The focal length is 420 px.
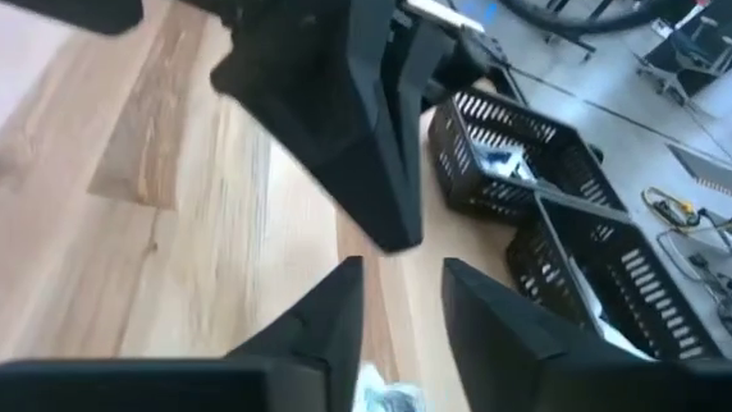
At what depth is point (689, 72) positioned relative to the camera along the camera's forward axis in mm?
4608

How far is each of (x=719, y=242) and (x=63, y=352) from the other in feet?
12.081

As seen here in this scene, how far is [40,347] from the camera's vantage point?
152 millimetres

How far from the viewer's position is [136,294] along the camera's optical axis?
0.179 meters

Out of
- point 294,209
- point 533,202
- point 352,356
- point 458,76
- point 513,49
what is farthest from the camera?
point 513,49

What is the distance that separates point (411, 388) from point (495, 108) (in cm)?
25.2

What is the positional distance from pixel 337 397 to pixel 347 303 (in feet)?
0.053

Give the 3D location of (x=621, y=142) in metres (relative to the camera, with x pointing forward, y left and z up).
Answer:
(3.278, -2.029, 0.504)

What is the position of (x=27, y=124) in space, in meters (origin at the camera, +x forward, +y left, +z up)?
(0.204, 0.170, 0.041)

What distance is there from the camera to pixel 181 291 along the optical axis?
18.9 cm

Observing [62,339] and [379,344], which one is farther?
[379,344]

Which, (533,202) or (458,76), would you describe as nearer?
(458,76)

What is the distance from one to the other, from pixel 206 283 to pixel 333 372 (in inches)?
6.00

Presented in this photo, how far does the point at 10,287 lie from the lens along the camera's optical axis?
0.524 ft

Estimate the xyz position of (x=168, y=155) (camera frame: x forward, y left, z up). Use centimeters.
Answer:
(23.2, 11.1, 2.9)

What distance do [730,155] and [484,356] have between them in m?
5.770

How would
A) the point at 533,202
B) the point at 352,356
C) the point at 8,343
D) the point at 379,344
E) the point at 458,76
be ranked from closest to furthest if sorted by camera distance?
the point at 352,356 → the point at 8,343 → the point at 458,76 → the point at 379,344 → the point at 533,202

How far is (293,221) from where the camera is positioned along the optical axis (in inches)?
9.56

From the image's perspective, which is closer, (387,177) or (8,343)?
(387,177)

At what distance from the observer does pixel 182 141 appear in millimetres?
242

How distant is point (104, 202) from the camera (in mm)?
198

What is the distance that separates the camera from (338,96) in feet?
0.393

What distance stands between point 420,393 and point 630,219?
22.3 cm
